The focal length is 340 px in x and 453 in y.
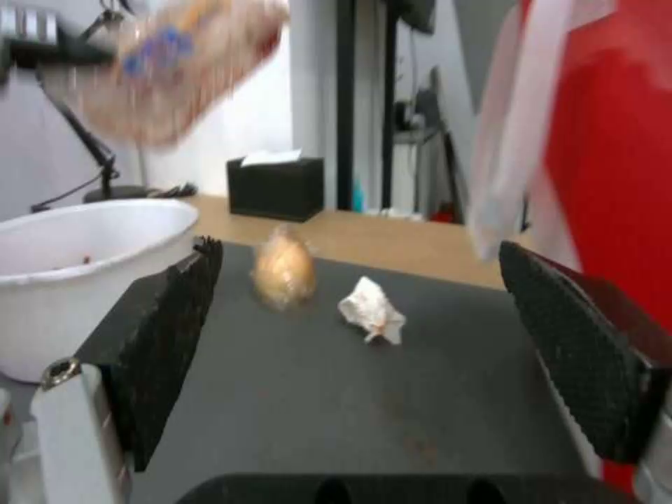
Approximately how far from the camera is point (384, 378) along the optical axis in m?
0.330

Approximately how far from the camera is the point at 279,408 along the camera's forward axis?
301mm

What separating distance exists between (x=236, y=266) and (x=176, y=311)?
0.478 meters

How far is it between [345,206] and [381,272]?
500mm

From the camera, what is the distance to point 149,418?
0.081 m

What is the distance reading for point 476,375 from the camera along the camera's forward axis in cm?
32.8

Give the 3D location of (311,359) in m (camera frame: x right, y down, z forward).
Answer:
(-0.025, 0.088, 0.358)

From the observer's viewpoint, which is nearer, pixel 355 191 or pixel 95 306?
pixel 95 306

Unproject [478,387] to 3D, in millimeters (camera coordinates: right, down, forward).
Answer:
(134, 98, 315)

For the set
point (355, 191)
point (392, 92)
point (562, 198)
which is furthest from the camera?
point (392, 92)

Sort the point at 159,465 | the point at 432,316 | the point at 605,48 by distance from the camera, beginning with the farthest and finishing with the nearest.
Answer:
the point at 432,316 > the point at 159,465 > the point at 605,48

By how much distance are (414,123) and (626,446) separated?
6.769 ft

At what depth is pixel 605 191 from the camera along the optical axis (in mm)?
146

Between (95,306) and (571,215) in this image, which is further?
(95,306)

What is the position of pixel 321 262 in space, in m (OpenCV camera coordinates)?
(-0.023, 0.018, 0.568)

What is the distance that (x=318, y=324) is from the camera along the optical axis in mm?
411

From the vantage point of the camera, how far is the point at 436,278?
53.0cm

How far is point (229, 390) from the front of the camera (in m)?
0.322

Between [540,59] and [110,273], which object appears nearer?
[540,59]

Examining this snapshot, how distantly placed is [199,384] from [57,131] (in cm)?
109.9

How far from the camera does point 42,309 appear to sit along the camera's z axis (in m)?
0.290

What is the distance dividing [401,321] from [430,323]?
0.159ft

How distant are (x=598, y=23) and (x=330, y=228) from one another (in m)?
0.599
